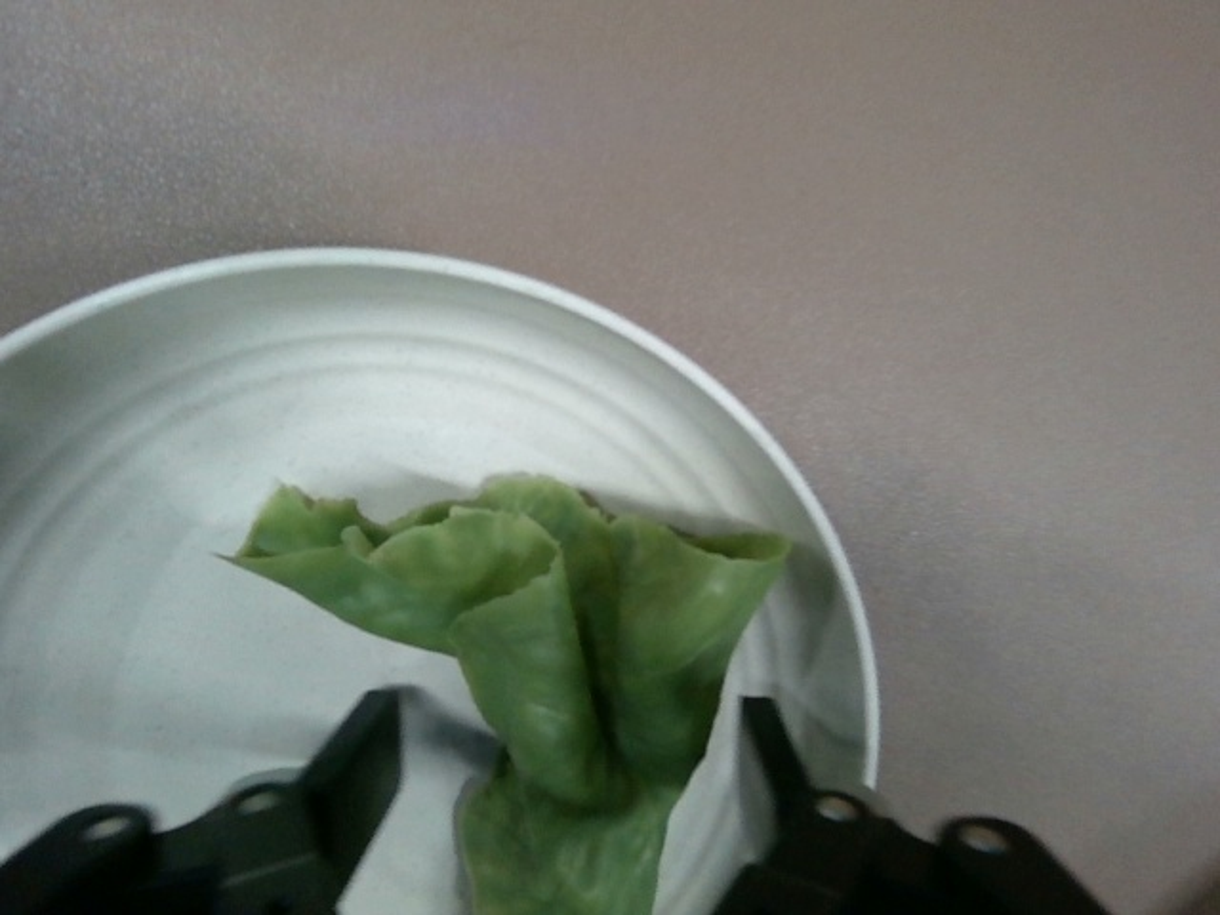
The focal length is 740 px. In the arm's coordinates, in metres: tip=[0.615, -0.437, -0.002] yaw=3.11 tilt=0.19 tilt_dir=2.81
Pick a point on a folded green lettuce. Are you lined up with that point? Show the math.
Folded green lettuce: pixel (553, 650)
Going straight down, the gripper lands at: (569, 745)
Error right in the image ≈ -0.005 m
Error up in the image ≈ 0.034 m
Image right, in the arm's axes = (cos(yaw), sin(yaw)) = (cos(3.11), sin(3.11)) = (-1.000, 0.032)
Image up, in the arm's axes = (-sin(yaw), cos(yaw)) = (-0.032, -1.000)
Move = error right · image right + error up · image up = -0.005 · (-1.000, 0.032) + 0.034 · (-0.032, -1.000) = (0.004, -0.034) m
Goal = tip + move = (0.615, -0.437) + (0.004, -0.034) = (0.619, -0.471) m
Length of the move = √(0.004² + (-0.034)²) = 0.034 m
Lined up (within 0.02 m)? 0.034 ≥ 0.02, so no
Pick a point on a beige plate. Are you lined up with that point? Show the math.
Beige plate: pixel (229, 382)
Going straight down, the gripper lands at: (569, 745)
Error right in the image ≈ -0.062 m
Error up in the image ≈ 0.083 m
Image right, in the arm's axes = (cos(yaw), sin(yaw)) = (cos(3.11), sin(3.11)) = (-1.000, 0.032)
Image up, in the arm's axes = (-sin(yaw), cos(yaw)) = (-0.032, -1.000)
Move = error right · image right + error up · image up = -0.062 · (-1.000, 0.032) + 0.083 · (-0.032, -1.000) = (0.059, -0.085) m
Goal = tip + move = (0.615, -0.437) + (0.059, -0.085) = (0.674, -0.522) m
Length of the move = √(0.059² + (-0.085)²) = 0.103 m
Lined up (within 0.02 m)? 0.103 ≥ 0.02, so no
